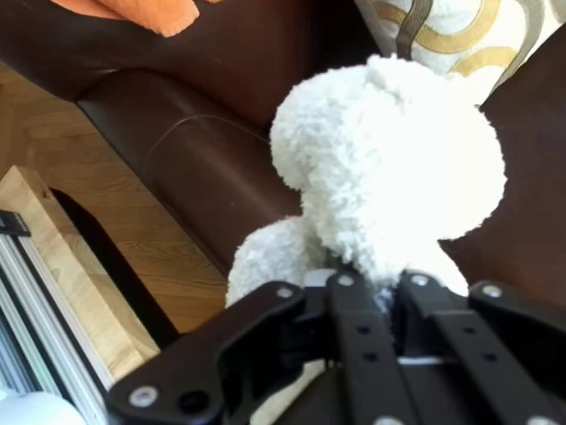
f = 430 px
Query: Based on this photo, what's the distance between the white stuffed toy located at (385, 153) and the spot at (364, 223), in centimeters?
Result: 2.3
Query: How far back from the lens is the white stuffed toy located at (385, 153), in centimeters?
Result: 13.5
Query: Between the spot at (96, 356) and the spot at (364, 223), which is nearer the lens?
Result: spot at (364, 223)
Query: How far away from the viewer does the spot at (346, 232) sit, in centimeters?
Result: 13.7
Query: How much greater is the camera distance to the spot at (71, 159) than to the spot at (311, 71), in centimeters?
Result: 82.7
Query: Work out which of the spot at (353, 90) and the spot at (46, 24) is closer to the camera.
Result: spot at (353, 90)
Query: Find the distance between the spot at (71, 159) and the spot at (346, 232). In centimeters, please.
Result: 161.5
